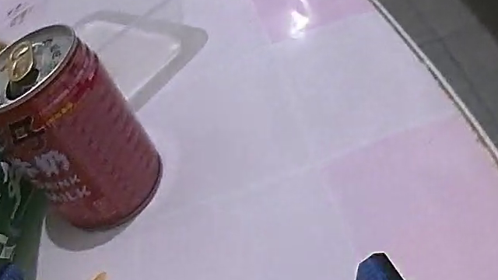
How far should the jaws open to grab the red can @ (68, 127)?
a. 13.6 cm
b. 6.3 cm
b. 6.3 cm
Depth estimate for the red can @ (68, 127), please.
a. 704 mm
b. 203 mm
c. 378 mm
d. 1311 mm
b. 203 mm
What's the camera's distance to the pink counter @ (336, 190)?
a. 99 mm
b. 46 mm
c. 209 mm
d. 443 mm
c. 209 mm
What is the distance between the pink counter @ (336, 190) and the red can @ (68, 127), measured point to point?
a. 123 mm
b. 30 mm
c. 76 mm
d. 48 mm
a. 123 mm
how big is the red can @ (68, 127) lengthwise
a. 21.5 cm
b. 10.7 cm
b. 10.7 cm
